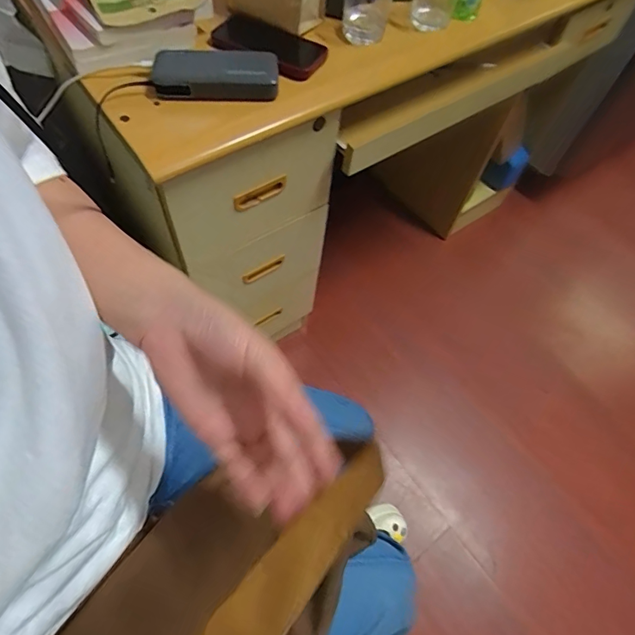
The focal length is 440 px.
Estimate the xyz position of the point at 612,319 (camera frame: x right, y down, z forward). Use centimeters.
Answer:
(95.3, 0.8, 140.6)

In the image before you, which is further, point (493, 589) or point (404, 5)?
point (493, 589)

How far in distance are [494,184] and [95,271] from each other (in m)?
1.541

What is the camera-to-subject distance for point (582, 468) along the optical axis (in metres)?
1.188

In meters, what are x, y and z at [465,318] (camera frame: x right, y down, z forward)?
(0.455, 0.004, 1.341)

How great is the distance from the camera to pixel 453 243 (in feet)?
4.996

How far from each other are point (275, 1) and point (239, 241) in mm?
487

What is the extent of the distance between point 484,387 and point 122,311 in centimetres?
117.8

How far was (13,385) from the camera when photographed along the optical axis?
9.73 inches

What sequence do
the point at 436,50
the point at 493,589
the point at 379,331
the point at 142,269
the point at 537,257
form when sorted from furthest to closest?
the point at 537,257, the point at 379,331, the point at 493,589, the point at 436,50, the point at 142,269

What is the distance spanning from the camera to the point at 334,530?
0.236m

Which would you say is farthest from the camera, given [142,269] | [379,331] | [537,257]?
[537,257]

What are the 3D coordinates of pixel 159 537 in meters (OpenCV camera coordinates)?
(-0.142, 0.197, 0.389)

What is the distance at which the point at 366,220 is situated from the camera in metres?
1.525

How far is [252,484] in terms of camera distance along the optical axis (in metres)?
0.281

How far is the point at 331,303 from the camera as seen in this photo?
4.459ft

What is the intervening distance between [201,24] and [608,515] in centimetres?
141.0

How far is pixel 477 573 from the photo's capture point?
101.4 cm

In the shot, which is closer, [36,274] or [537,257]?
[36,274]

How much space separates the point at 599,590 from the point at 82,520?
3.908 ft

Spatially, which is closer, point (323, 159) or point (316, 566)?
point (316, 566)

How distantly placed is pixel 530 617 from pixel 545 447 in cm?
41.8

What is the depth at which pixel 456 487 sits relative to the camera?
111.0cm
